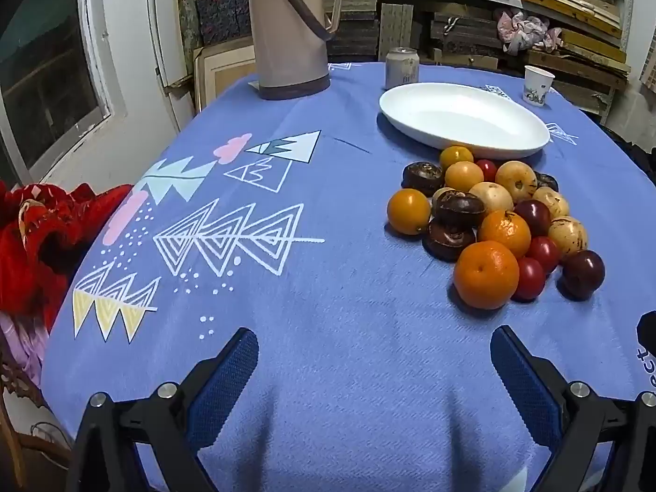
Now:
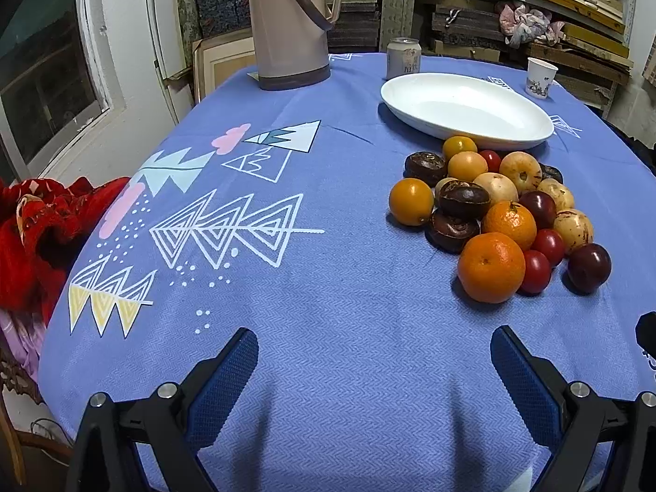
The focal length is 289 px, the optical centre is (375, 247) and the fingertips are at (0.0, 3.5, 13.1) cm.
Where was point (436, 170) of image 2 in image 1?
[433, 180]
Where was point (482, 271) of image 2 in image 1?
[477, 278]
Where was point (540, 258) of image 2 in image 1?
[534, 265]
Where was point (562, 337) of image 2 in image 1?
[557, 341]
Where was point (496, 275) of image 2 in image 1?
[491, 282]
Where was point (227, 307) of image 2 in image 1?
[230, 314]
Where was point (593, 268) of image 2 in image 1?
[587, 274]
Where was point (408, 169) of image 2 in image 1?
[406, 180]
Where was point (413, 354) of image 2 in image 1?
[411, 359]
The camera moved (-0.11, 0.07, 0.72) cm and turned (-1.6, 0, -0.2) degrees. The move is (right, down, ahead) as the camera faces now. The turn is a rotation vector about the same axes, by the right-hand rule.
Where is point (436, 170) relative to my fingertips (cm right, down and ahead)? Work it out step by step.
In image 1: (433, 180)
Lens distortion: small
Without the rotation = (433, 180) rotated by (1.6, 0, 0.2) degrees = (434, 172)
Disparity in x = 434 − 436 = -2 px, too small to triangulate
Estimated depth ≈ 26.7 cm
Right of the camera ≈ 5.8 cm
Down from the camera ≈ -7.4 cm
Offset = (right, down, depth) − fingertips = (5.8, -7.4, 26.7) − (0.0, 3.5, 13.1) = (5.8, -10.9, 13.6) cm
Would closing now pinch that exact spot? no
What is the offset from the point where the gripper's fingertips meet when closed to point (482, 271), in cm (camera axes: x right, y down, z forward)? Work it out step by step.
In image 1: (477, 278)
Lens distortion: small
Without the rotation = (477, 278) rotated by (1.6, 0, 0.2) degrees = (477, 270)
Disparity in x = 477 − 482 = -5 px, too small to triangulate
Estimated depth ≈ 17.3 cm
Right of the camera ≈ 6.7 cm
Down from the camera ≈ 1.5 cm
Offset = (right, down, depth) − fingertips = (6.7, 1.5, 17.3) − (0.0, 3.5, 13.1) = (6.7, -2.0, 4.2) cm
Would closing now pinch that exact spot? no
